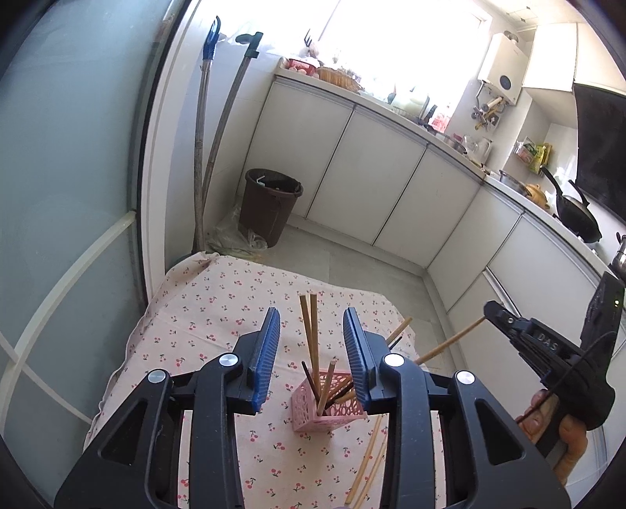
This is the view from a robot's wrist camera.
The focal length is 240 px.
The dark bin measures 21.3 centimeters across.
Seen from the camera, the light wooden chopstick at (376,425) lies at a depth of 34.6 centimeters.
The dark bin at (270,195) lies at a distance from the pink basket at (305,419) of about 80.4 centimeters.
